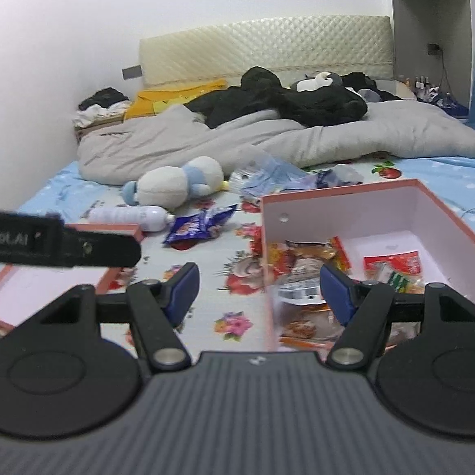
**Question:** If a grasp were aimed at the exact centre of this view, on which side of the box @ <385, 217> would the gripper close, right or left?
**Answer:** Left.

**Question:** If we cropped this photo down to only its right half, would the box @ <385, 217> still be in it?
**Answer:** Yes.

